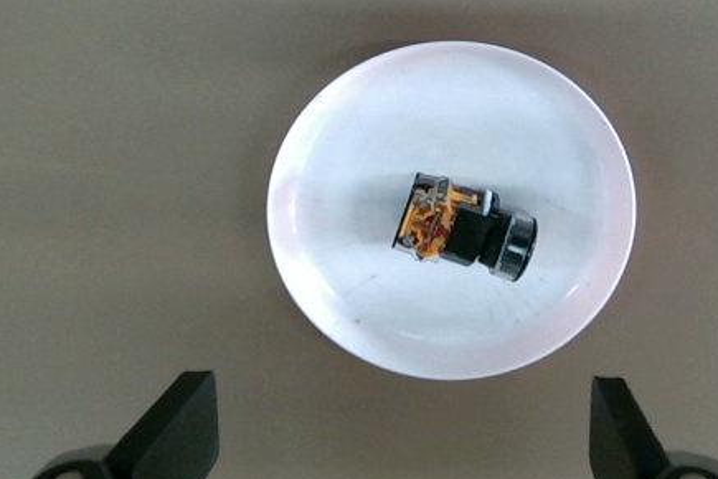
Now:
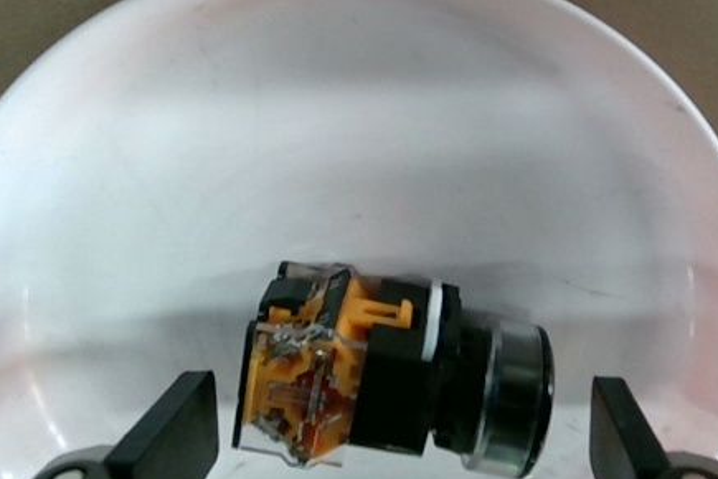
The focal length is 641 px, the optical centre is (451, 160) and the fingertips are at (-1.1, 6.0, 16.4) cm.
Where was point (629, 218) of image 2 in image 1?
[580, 173]
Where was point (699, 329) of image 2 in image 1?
[607, 232]
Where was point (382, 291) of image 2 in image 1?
[462, 190]
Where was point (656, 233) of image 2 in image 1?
[592, 182]
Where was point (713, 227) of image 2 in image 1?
[618, 184]
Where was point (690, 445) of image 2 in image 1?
[597, 289]
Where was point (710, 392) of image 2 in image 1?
[609, 263]
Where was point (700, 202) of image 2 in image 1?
[612, 170]
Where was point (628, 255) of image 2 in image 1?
[578, 190]
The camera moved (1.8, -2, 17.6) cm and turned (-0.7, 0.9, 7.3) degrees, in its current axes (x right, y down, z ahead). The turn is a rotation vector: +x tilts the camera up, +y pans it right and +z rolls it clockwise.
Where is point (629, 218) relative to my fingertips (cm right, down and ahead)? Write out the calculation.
Same point in image 1: (580, 173)
Lens distortion: small
Without the rotation = (580, 173) rotated by (0.7, -0.9, -7.3) degrees = (570, 149)
Parallax in y = 149 − 218 = -69 px
Pixels from centre = 149 − 160 = -11 px
Depth = (focal length × move down − pixels from centre × move ahead) / parallax = (641 × (-2) − (-11) × 17.6) / (-69) = (-1282 − (-193.6)) / (-69) = -1088.4 / (-69) = 15.8 cm
Right of the camera = (x − centre x) × depth / focal length = (629 − 451) × 15.8 / 641 = 4.4 cm
Down from the camera = (y − centre y) × depth / focal length = (218 − 160) × 15.8 / 641 = 1.4 cm
From the fingertips = (right, down, depth) − fingertips = (4.4, 1.4, 15.8) − (-1.1, 6.0, 16.4) = (5.5, -4.6, -0.6) cm
Between the fingers? no
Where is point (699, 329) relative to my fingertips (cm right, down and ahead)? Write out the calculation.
Same point in image 1: (607, 232)
Lens distortion: small
Without the rotation = (607, 232) rotated by (0.7, -0.9, -7.3) degrees = (604, 204)
Parallax in y = 204 − 329 = -125 px
Pixels from centre = 204 − 160 = 44 px
Depth = (focal length × move down − pixels from centre × move ahead) / parallax = (641 × (-2) − 44 × 17.6) / (-125) = (-1282 − 774.4) / (-125) = -2056.4 / (-125) = 16.5 cm
Right of the camera = (x − centre x) × depth / focal length = (699 − 451) × 16.5 / 641 = 6.4 cm
Down from the camera = (y − centre y) × depth / focal length = (329 − 160) × 16.5 / 641 = 4.4 cm
From the fingertips = (right, down, depth) − fingertips = (6.4, 4.4, 16.5) − (-1.1, 6.0, 16.4) = (7.5, -1.6, 0.1) cm
Between the fingers? no
